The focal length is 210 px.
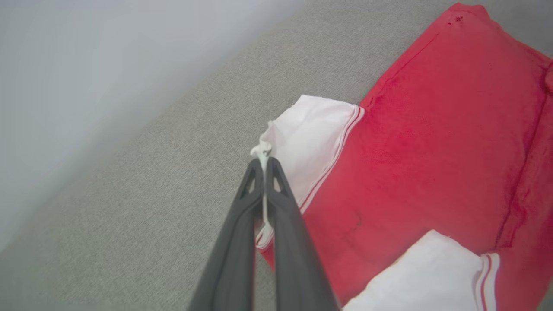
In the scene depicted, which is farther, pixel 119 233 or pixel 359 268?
pixel 119 233

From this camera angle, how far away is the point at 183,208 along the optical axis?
0.248 m

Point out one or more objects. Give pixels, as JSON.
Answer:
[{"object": "white cloth", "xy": [262, 151]}]

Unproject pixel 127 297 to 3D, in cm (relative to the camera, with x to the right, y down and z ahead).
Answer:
(-15.7, 15.7, 21.5)

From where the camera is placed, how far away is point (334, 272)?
0.196m

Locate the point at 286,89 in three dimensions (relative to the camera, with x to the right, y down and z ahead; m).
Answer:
(0.014, -0.083, 0.300)

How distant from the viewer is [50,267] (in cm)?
24.7

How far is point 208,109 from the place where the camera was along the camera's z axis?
1.026ft

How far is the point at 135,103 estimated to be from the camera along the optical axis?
1.438 ft

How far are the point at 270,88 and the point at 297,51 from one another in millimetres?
84

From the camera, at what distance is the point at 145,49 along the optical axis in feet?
1.271

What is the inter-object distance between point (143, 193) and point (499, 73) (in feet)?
1.602

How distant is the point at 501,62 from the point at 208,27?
49.9 cm

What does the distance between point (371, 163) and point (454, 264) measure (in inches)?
4.54

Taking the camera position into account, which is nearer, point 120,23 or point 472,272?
point 472,272

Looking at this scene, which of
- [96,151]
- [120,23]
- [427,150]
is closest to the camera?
[427,150]

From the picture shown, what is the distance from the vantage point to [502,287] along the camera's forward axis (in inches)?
6.75

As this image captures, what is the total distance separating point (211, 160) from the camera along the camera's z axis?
0.268 metres
